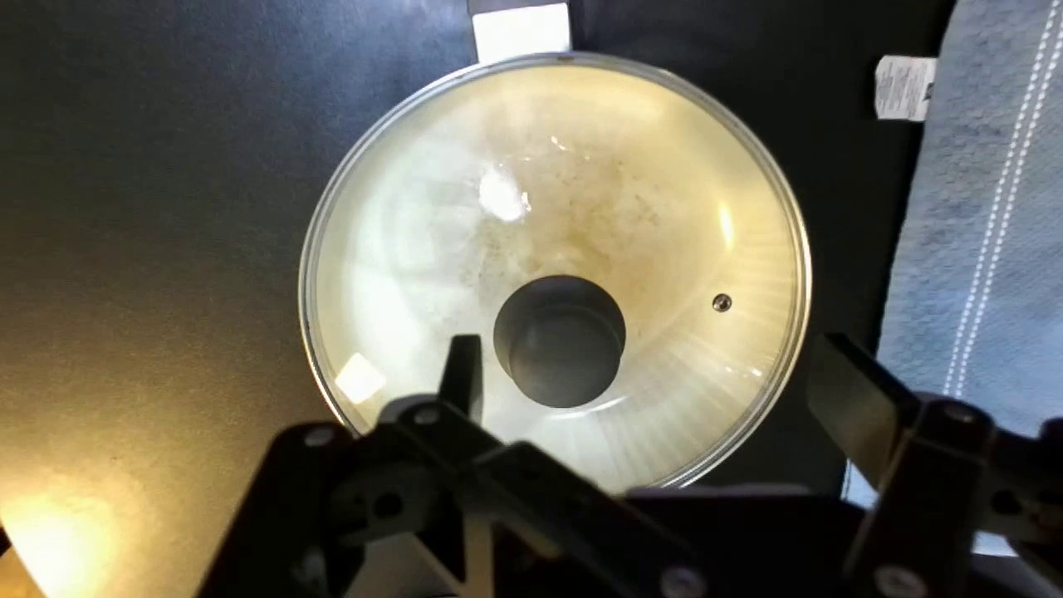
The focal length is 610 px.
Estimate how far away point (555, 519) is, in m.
0.082
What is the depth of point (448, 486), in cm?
10.0
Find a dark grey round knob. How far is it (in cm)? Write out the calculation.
Position in the image: (564, 354)
Edge pixels: (521, 286), (603, 392)
Span in the image = sqrt((603 - 521)**2 + (392 - 286)**2) = 134 px
True span ~ 6.4 cm
Depth = focal length * true span / span in the image = 610 * 6.4 / 134 = 29.1 cm
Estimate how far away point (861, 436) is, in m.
0.137
